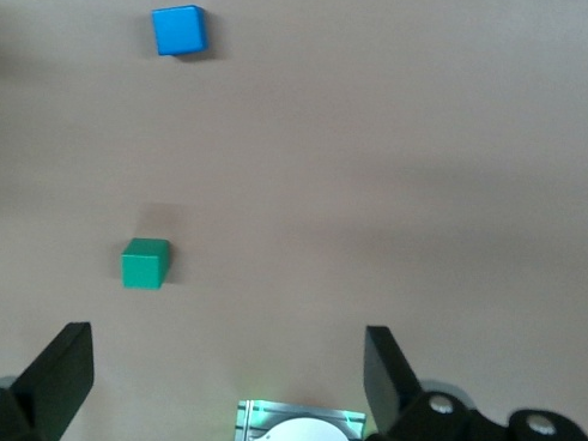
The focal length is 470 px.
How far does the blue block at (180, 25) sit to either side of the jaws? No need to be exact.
77 mm left.
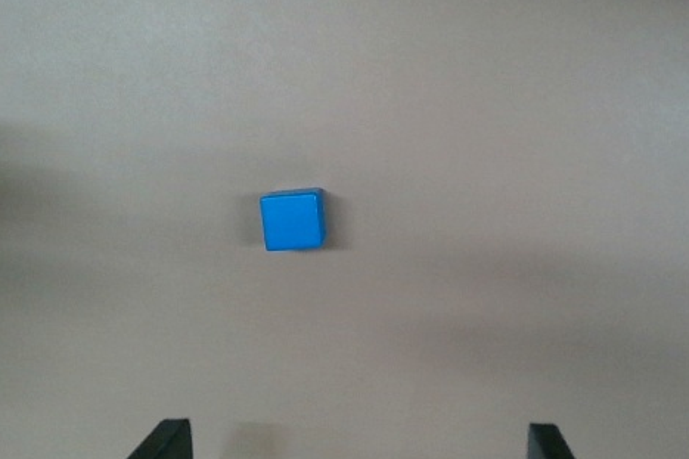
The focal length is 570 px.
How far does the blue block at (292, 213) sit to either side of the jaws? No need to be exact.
83 mm left.
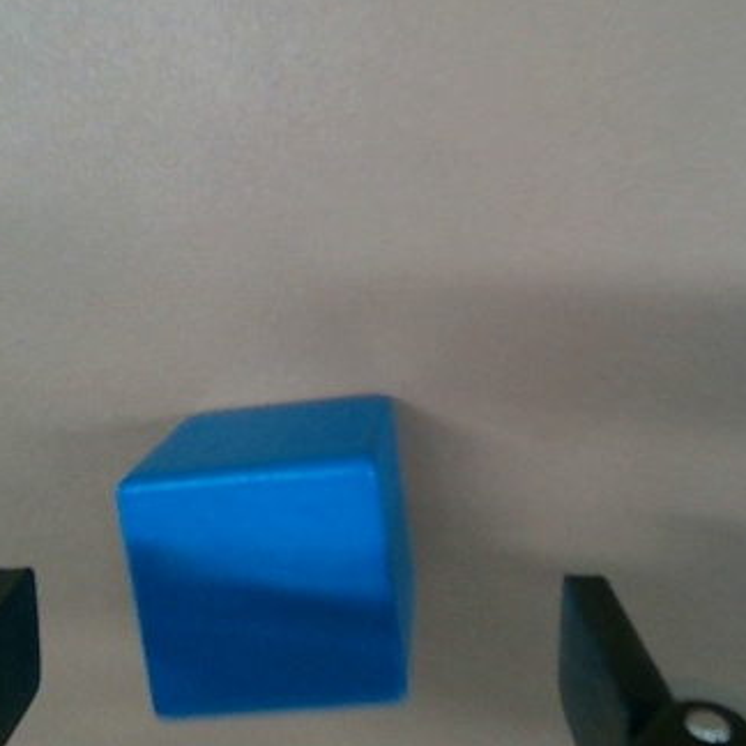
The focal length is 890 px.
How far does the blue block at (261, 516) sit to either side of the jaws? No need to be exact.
9 mm left.
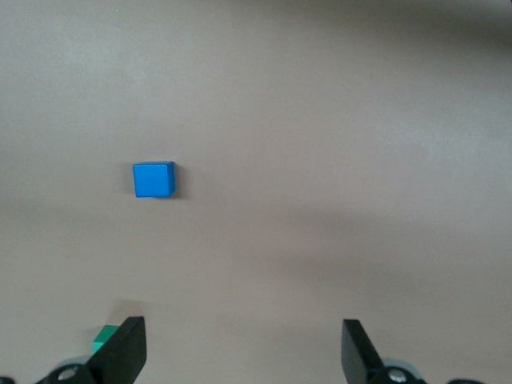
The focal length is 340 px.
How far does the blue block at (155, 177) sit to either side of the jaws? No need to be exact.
152 mm left.
